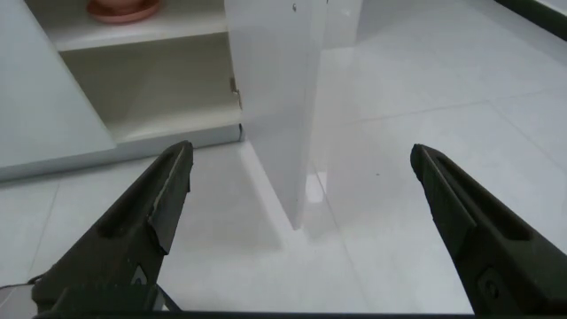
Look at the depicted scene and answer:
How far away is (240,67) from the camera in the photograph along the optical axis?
27.72 inches

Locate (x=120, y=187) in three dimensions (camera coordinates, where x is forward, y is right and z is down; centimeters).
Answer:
(83.3, -46.9, 8.6)

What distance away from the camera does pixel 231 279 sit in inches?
26.58

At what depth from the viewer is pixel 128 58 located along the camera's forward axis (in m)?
1.01

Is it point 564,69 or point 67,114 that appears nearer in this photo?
point 67,114

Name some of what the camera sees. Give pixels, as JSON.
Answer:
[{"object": "red plate", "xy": [120, 11]}]

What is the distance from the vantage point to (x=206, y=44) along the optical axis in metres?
1.05

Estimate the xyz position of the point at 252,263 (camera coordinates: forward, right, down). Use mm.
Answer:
(697, -74, 256)

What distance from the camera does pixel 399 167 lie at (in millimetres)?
871

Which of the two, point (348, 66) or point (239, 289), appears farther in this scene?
point (348, 66)

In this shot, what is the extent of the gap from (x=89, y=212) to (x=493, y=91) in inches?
55.90

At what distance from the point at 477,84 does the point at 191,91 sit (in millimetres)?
1067

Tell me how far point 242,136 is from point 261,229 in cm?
33.1

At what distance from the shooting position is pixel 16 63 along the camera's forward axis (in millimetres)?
610

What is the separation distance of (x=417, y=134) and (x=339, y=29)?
59.1 cm

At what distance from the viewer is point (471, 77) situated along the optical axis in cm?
114.1

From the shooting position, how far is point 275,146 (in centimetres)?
62.4
